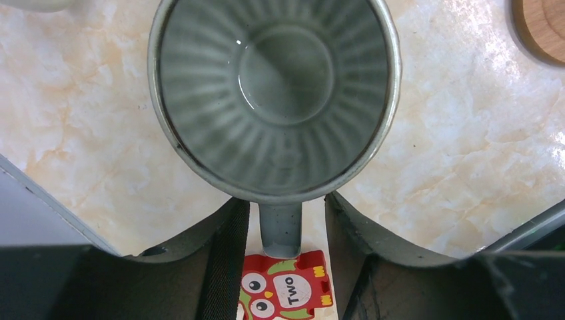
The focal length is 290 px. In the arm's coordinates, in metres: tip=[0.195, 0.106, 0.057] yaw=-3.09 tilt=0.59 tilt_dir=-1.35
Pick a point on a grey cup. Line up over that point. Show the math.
Grey cup: at (275, 70)
Going straight down, the gripper lands at: (287, 197)
Error right in the picture ~ -0.010 m
Error up in the picture ~ 0.063 m
Picture right, in the arm's axes = (cos(yaw), sin(yaw)) = (cos(-3.09), sin(-3.09)) = (-0.999, -0.052)
Picture up, in the arm's axes = (-sin(yaw), cos(yaw)) = (0.052, -0.999)
Move = error right * picture right + error up * picture up = -0.010 * (-0.999, -0.052) + 0.063 * (0.052, -0.999) = (0.013, -0.062) m
Target = tip + move = (0.195, 0.106) + (0.013, -0.062) = (0.208, 0.044) m
Length of the move = sqrt(0.013**2 + (-0.062)**2) = 0.063 m
Lined up to begin with (within 0.02 m)? 0.063 >= 0.02, so no
